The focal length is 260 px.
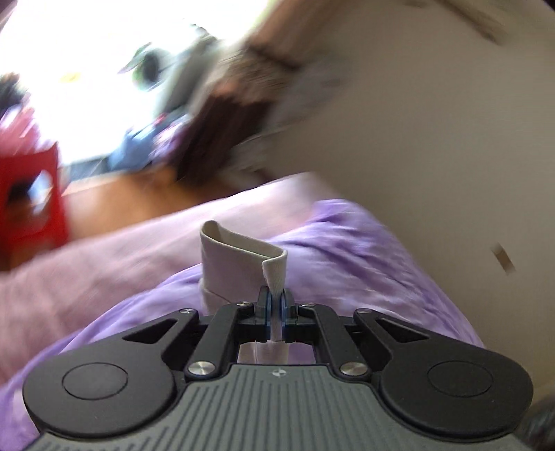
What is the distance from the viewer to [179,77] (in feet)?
4.58

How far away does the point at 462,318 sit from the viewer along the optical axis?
101.7cm

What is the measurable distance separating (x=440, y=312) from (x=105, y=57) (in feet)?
8.67

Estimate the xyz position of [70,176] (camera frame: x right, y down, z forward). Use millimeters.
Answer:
(-1160, -313, 1078)

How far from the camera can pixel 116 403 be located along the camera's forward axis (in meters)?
0.04

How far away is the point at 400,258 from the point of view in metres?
1.00

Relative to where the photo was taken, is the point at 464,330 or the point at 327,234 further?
the point at 464,330

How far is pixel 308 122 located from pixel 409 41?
1.02 metres

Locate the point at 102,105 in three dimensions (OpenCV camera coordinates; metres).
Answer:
(-1.235, -0.888, 1.350)

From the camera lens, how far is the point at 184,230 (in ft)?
1.86

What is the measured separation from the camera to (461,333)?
92.8 centimetres

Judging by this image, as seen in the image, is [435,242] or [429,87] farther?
[435,242]

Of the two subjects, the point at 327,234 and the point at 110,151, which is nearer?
the point at 327,234

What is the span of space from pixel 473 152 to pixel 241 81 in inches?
62.18

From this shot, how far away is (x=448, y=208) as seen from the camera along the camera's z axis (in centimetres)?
156.1

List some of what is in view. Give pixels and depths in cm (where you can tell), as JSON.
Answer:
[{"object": "red stool", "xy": [32, 198]}, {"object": "pink blanket", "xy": [104, 263], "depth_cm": 39.2}]

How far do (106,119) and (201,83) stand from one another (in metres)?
0.70

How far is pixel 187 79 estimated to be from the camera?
145.5 cm
